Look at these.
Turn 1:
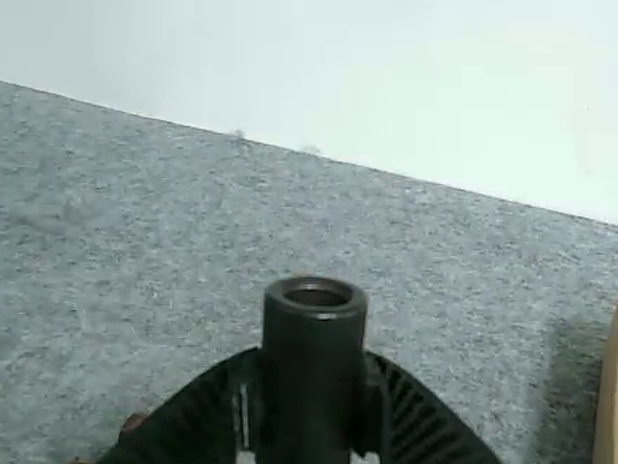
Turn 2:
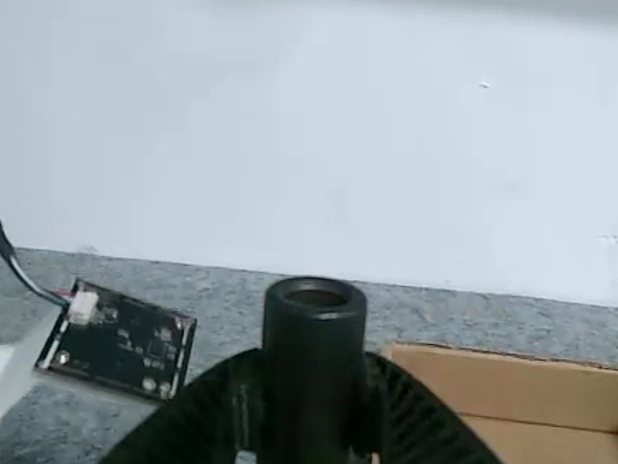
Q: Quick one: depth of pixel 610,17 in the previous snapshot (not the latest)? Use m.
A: 0.374 m.
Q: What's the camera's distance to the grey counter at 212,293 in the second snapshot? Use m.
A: 0.449 m.
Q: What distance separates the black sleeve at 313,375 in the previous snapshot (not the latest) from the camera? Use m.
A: 0.119 m.
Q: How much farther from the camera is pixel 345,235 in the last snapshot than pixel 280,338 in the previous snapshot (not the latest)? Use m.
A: 0.353 m.
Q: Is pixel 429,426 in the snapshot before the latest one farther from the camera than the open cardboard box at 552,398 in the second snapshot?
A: No.
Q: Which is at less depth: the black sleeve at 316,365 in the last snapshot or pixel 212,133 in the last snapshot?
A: The black sleeve at 316,365 in the last snapshot.
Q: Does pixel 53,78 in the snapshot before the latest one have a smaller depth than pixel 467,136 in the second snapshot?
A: No.
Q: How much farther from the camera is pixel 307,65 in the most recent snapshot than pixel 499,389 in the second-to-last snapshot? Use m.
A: 0.138 m.
